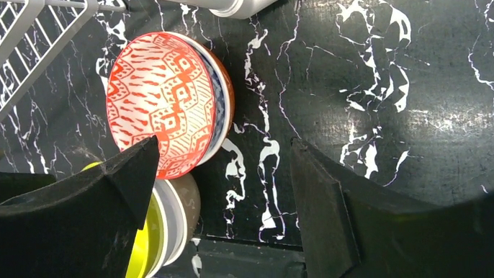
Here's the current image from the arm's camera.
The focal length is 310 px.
Q1. Would tapping the red-patterned bowl at pixel [160, 94] from the left move it closer to the middle of the image?
A. yes
B. no
A1. A.

Q2. Which way should the camera pan to bring the red-patterned bowl at pixel [160, 94] to the middle of the frame: left or right?
A. right
B. left
A2. B.

Q3. If the dish rack at pixel [30, 11] had to be moved to sit on the centre marker, should it go right or left?
A. right
B. left
A3. A.

